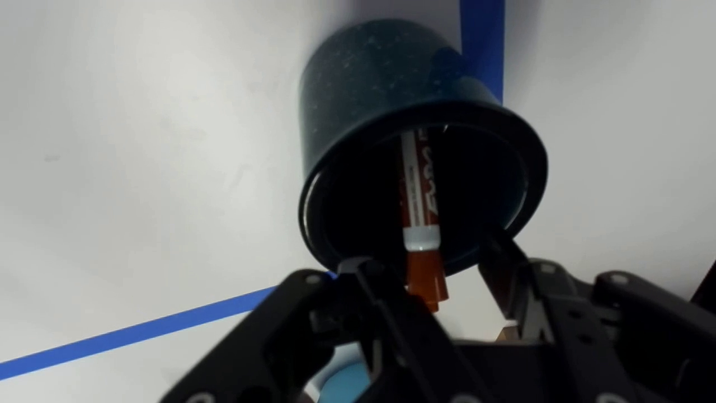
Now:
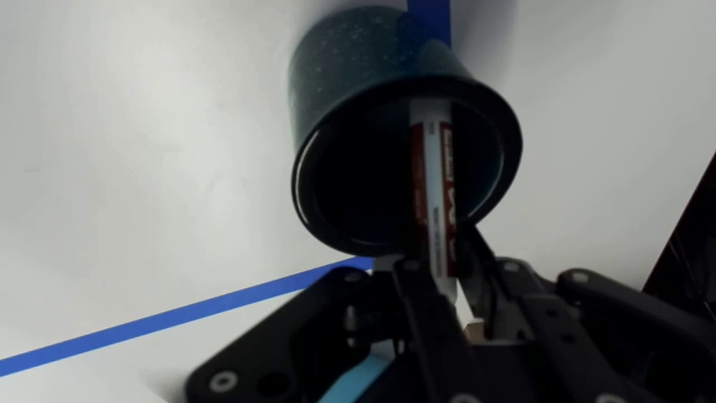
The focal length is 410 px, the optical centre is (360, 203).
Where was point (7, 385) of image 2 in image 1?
[22, 383]
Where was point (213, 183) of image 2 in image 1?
[238, 174]
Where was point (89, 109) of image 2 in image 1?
[106, 89]
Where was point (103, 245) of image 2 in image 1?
[120, 239]
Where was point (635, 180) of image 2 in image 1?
[700, 177]
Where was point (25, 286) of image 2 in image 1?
[39, 281]
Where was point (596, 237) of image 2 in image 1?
[650, 239]
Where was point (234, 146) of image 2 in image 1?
[262, 133]
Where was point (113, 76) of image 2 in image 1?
[132, 51]
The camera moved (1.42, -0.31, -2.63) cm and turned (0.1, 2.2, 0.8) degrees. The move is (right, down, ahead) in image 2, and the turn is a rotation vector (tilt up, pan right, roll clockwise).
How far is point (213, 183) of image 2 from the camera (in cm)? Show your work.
Same point in image 1: (238, 174)
Lens distortion: small
With the camera's turn undone = (238, 174) rotated by (-0.1, -2.2, -0.8) degrees = (220, 176)
Shift in x = 220 − 213 = 7 px, too small to triangulate
Estimated depth ≈ 27.8 cm
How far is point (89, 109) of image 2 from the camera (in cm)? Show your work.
Same point in image 1: (106, 89)
Lens distortion: small
With the camera's turn undone = (106, 89) rotated by (-0.1, -2.2, -0.8) degrees = (82, 91)
Shift in y = 91 − 109 = -18 px
Pixels from centre = 91 − 203 = -112 px
Depth = (focal length × move down − pixels from centre × move ahead) / shift = (410 × (-0.31) − (-112) × (-2.63)) / (-18) = (-127.1 − 294.56) / (-18) = -421.66 / (-18) = 23.4 cm
